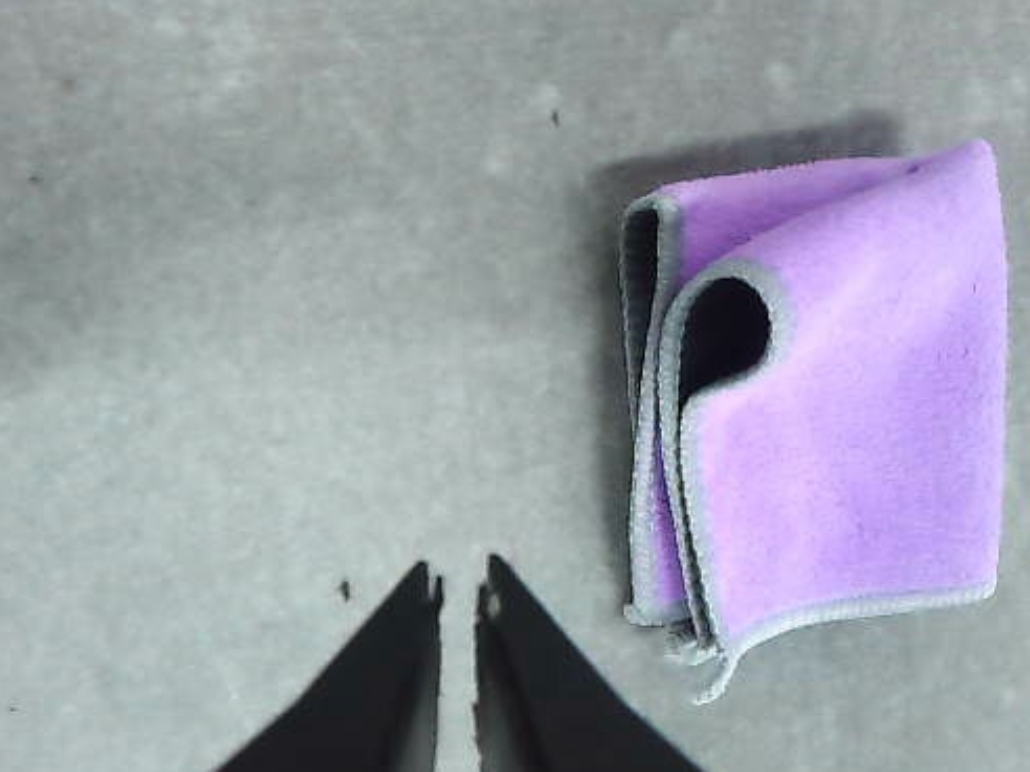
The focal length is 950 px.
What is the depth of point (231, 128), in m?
0.205
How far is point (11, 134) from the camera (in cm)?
18.7
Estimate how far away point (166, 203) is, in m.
0.200
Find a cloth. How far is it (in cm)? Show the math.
Pixel: (817, 306)
Edge pixels: (812, 164), (818, 620)
Size in the image = √((818 - 812)² + (620 - 164)²) = 456 px
Actual size ≈ 13.0 cm
Depth = focal length · actual size / size in the image = 950 · 13.0 / 456 = 27.1 cm
